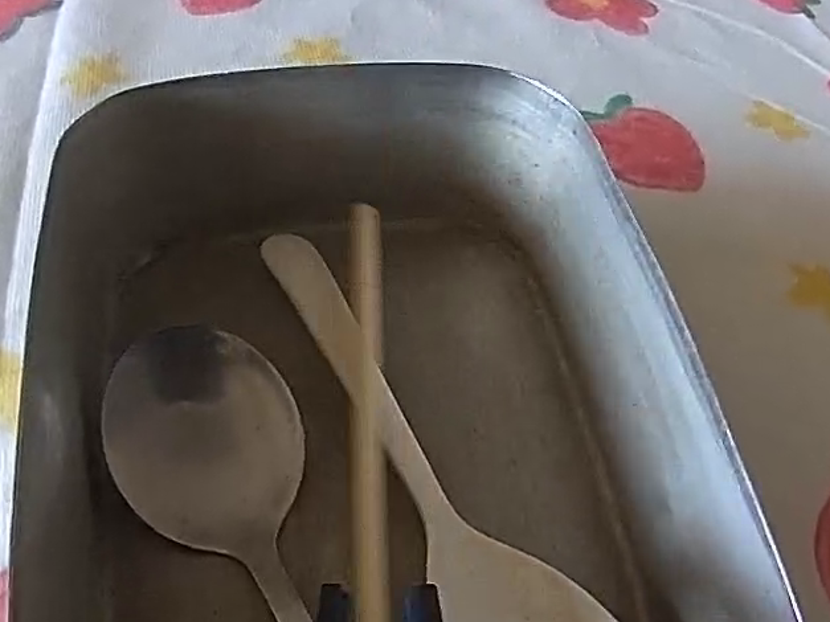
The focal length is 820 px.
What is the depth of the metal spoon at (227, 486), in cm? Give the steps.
Real size ≈ 4.0 cm
Endpoints: (177, 545), (297, 404)
Size in pixels = sqrt((297 - 177)^2 + (545 - 404)^2) = 185 px
Distance = focal length * real size / size in pixels = 820 * 4.0 / 185 = 17.7 cm
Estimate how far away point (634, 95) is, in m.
0.280
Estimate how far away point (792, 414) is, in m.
0.204
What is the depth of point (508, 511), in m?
0.182
